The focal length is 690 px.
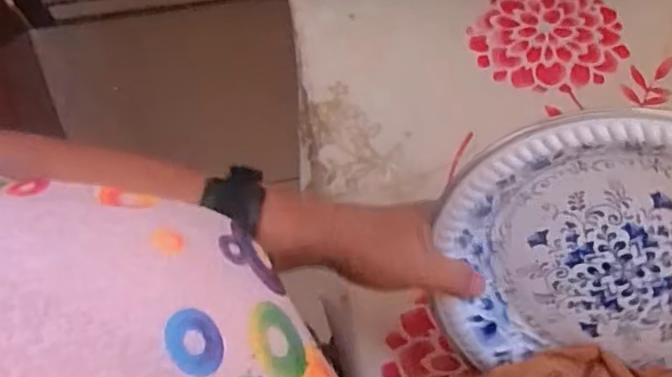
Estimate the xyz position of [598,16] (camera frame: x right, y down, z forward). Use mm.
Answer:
(274, -179, 676)

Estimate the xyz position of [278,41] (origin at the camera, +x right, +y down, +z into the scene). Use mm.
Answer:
(-151, -397, 1869)

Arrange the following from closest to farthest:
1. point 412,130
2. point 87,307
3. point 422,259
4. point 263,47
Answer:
point 87,307 < point 422,259 < point 412,130 < point 263,47

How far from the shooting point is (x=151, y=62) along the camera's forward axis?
1899 millimetres

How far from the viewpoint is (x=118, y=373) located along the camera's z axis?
10.02 inches

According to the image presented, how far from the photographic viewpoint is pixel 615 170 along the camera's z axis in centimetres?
38.4

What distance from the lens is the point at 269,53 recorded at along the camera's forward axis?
74.25 inches

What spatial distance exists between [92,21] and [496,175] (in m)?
1.657

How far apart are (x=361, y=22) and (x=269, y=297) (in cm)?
44.6

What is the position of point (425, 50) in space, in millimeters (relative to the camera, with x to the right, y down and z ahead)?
(91, -139, 680)

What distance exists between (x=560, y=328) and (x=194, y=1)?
1.553 metres

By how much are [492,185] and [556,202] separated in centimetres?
4.9

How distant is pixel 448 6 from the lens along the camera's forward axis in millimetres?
694

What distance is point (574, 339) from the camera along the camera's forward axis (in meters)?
0.465

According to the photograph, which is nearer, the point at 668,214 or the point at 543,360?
the point at 668,214

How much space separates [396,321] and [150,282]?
1.016 ft

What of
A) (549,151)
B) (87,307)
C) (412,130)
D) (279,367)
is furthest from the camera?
(412,130)

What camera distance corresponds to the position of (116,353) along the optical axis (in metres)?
0.258

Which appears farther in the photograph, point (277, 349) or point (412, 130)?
point (412, 130)

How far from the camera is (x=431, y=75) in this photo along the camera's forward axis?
0.668 metres

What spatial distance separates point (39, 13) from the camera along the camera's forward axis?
181.0 centimetres

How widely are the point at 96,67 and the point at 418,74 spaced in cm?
141.9

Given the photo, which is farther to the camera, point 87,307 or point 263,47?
point 263,47
